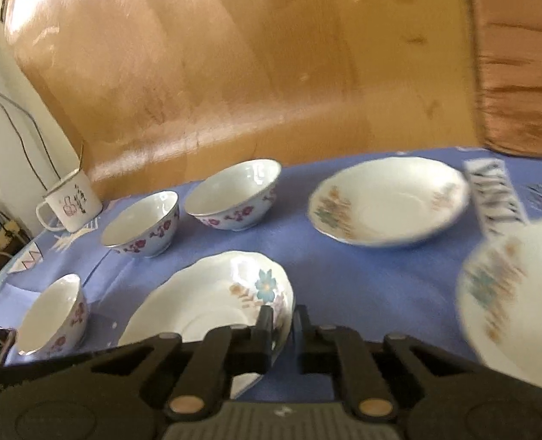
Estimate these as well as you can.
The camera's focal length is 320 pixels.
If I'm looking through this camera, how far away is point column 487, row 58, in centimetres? 25.7 centimetres
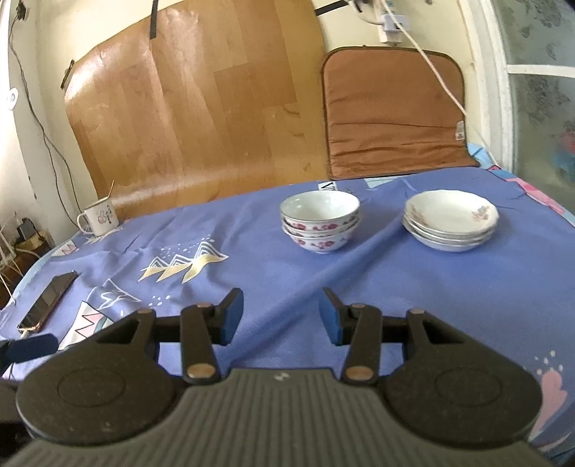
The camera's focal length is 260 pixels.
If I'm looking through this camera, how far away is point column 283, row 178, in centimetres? 65.3 centimetres
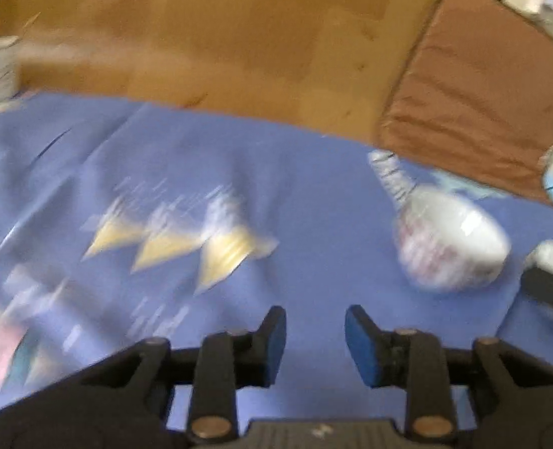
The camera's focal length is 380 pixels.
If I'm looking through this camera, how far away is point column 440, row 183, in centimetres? 47.7 centimetres
